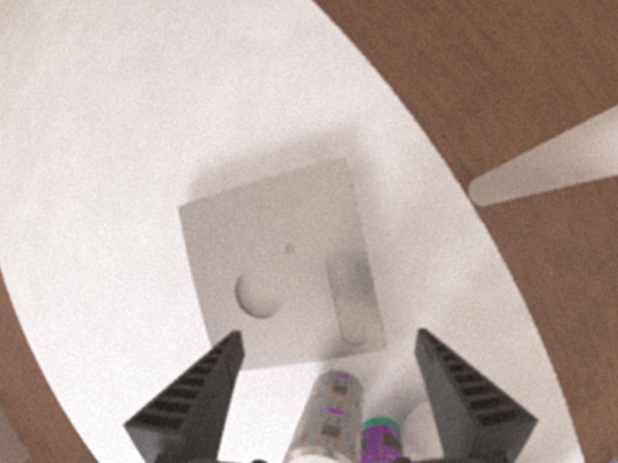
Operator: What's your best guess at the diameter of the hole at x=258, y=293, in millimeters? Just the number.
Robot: 49
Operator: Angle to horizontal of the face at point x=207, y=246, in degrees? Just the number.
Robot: 0
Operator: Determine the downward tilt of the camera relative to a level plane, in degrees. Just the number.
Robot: 79
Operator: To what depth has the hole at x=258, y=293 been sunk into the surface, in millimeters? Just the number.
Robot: 9
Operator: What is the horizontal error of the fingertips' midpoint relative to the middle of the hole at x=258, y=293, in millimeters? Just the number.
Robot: 85
